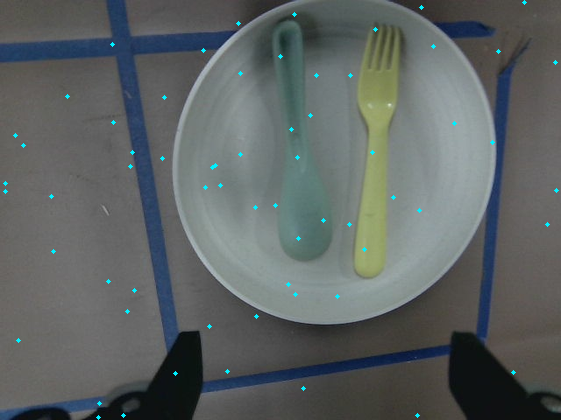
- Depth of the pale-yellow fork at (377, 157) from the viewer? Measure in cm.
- Approx. 25.1 centimetres
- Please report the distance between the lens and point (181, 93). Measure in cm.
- Approx. 24.3 centimetres
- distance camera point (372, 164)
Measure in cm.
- Approx. 25.3 centimetres
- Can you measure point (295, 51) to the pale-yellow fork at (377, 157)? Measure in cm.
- Approx. 8.0 centimetres
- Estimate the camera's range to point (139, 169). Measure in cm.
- Approx. 25.3 centimetres
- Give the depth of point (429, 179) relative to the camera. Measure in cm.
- Approx. 27.2 centimetres
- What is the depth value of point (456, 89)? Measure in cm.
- Approx. 24.3 centimetres
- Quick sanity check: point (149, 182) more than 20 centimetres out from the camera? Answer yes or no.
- Yes
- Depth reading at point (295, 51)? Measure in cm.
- Approx. 22.9 centimetres
